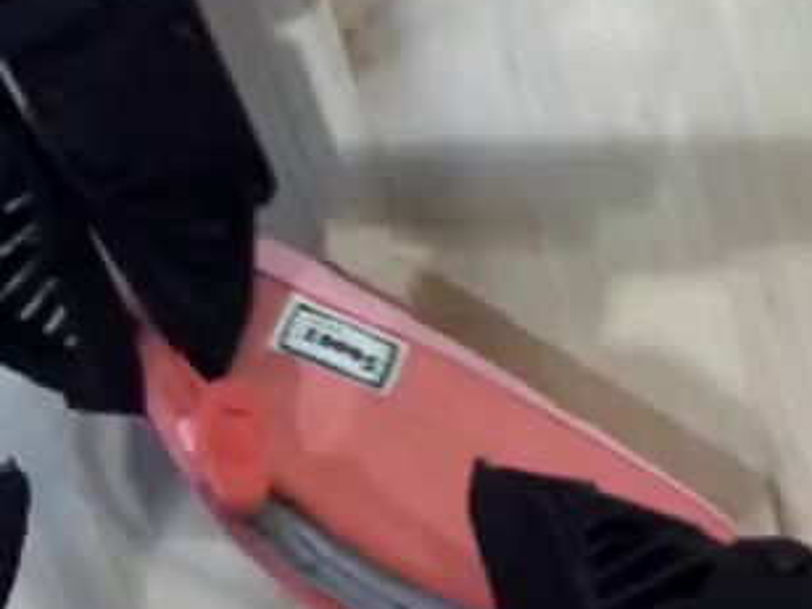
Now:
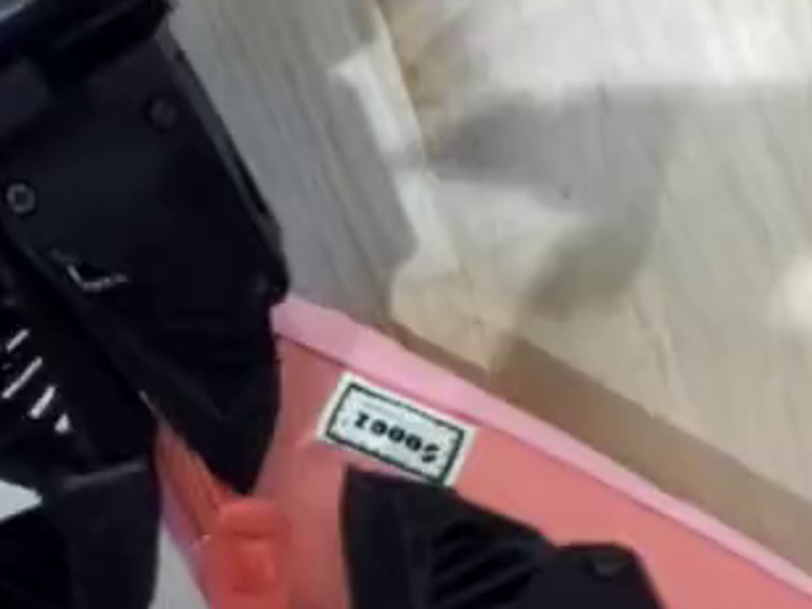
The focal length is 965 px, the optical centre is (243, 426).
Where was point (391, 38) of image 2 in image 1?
[332, 6]
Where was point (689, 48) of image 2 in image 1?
[583, 29]
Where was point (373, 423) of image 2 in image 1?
[320, 336]
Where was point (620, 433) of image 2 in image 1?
[520, 361]
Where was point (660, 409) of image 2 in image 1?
[553, 340]
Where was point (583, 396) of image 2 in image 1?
[490, 329]
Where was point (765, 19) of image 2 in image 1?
[644, 8]
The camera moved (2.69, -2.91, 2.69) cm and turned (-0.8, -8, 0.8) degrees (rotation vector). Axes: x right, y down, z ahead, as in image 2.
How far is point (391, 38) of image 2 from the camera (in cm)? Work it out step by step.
In image 1: (332, 6)
Lens distortion: small
With the camera's turn undone = (332, 6) rotated by (0.8, 8, -0.8) degrees = (465, -22)
Disparity in x = 465 − 391 = 74 px
Pixels from centre = 465 − 243 = 222 px
Depth = (focal length × move right − pixels from centre × move ahead) / disparity = (965 × 2.69 − 222 × 2.69) / 74 = (2595.85 − 597.18) / 74 = 1998.67 / 74 = 27.0 cm
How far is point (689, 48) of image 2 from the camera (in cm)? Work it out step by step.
In image 1: (583, 29)
Lens distortion: small
With the camera's turn undone = (583, 29) rotated by (0.8, 8, -0.8) degrees = (740, -18)
Disparity in y = -18 − 48 = -66 px
Pixels from centre = -18 − 426 = -444 px
Depth = (focal length × move down − pixels from centre × move ahead) / disparity = (965 × (-2.91) − (-444) × 2.69) / (-66) = (-2808.15 − (-1194.36)) / (-66) = -1613.79 / (-66) = 24.5 cm
